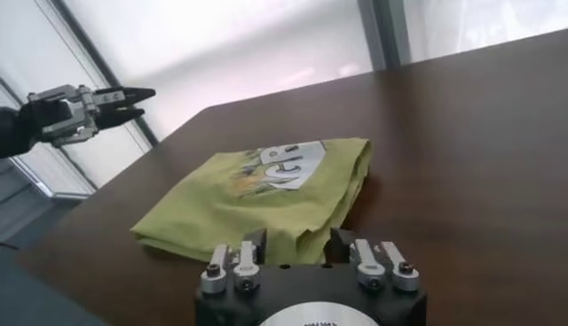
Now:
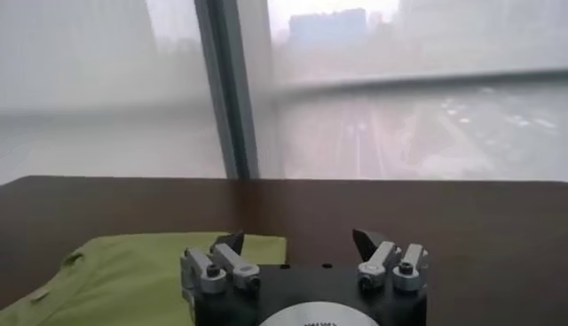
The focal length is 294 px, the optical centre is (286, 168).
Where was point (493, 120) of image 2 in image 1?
out of view
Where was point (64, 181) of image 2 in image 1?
[235, 105]
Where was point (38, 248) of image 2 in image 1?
[248, 145]
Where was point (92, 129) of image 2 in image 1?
[242, 60]
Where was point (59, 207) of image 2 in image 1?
[244, 121]
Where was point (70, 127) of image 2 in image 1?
[224, 62]
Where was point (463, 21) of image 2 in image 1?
out of view
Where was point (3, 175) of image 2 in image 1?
[182, 117]
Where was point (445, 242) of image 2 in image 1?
out of view
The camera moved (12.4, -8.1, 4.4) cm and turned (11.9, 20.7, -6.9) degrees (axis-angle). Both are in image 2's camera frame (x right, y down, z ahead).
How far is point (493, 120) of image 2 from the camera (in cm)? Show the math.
Match in image 1: out of view, so can't triangulate
Estimated depth ≈ 65.5 cm
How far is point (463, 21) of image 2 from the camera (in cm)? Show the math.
Match in image 1: out of view, so can't triangulate
Estimated depth ≈ 59.7 cm
